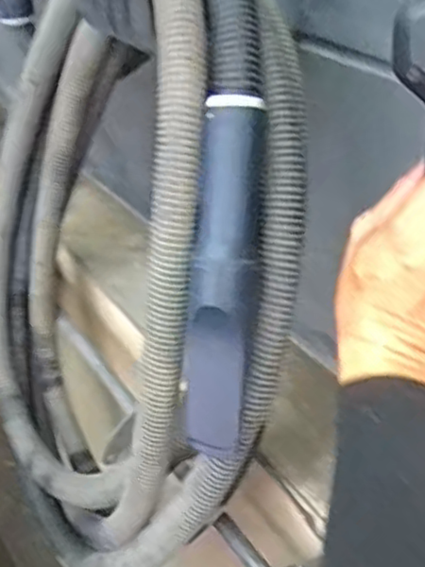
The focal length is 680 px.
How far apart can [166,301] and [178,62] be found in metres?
0.198

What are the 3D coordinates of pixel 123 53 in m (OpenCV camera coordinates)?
(-0.107, -0.274, 0.811)

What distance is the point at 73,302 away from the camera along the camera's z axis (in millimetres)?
1091

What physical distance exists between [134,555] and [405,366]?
46.2 cm

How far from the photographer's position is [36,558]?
1.766 meters

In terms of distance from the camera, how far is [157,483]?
70.5 cm

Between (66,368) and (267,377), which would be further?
(66,368)

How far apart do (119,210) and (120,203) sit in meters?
0.016

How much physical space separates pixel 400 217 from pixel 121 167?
899mm

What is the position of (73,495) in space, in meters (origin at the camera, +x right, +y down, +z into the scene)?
(-0.175, 0.266, 0.831)

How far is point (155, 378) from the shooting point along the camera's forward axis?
61.8cm

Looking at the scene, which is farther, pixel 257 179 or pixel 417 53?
pixel 257 179

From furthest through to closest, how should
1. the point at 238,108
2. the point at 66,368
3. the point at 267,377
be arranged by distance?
the point at 66,368, the point at 267,377, the point at 238,108

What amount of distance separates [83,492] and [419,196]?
61.1 cm

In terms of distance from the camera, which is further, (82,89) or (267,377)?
(82,89)

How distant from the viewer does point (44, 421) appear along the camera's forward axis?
1016mm

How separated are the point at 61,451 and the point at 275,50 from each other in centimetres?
68.4

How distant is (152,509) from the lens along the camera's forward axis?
0.710 meters

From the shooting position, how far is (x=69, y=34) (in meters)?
0.769

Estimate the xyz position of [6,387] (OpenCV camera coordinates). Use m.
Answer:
(-0.305, 0.154, 0.976)

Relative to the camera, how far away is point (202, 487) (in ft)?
2.083

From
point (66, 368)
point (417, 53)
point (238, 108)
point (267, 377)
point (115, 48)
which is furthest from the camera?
point (66, 368)

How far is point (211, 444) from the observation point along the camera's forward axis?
583 mm
